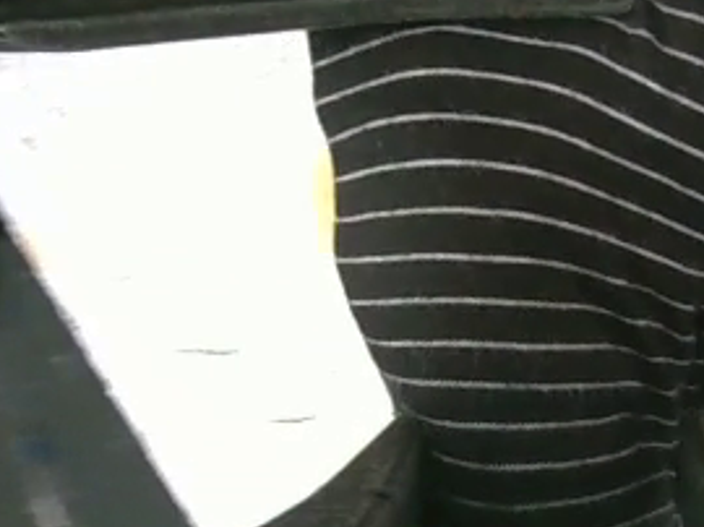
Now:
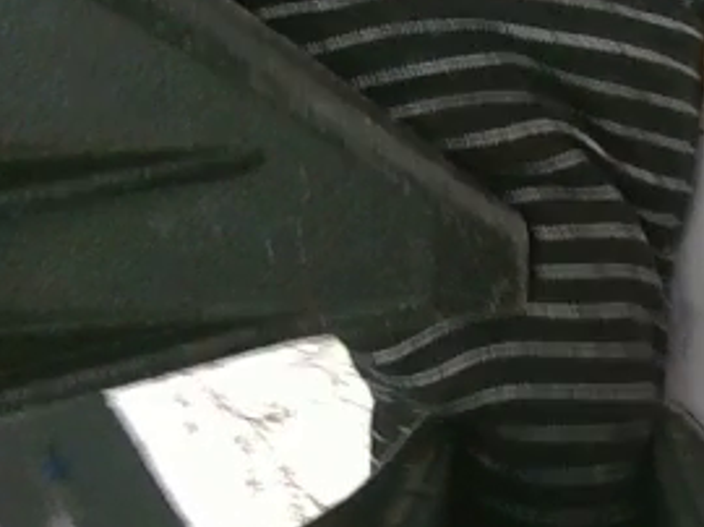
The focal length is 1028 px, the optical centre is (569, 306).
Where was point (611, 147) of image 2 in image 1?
moved
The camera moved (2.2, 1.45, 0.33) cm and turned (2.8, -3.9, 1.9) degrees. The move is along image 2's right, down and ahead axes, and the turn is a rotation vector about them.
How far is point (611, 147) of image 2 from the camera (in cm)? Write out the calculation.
Match in image 1: it moved, so can't triangulate
Depth by eye ≈ 13.7 cm
